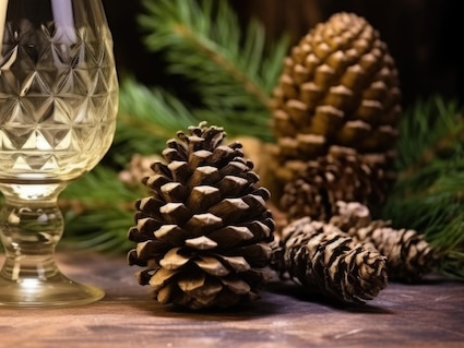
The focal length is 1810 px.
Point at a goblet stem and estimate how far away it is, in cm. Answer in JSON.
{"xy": [31, 253], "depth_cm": 82.6}
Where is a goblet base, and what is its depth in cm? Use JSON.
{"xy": [31, 292], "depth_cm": 81.4}
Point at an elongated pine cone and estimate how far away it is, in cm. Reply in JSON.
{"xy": [202, 225], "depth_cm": 77.5}
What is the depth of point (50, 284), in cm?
82.5
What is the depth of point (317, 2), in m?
1.05
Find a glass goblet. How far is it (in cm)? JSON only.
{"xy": [30, 119], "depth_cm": 79.8}
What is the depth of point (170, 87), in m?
1.11
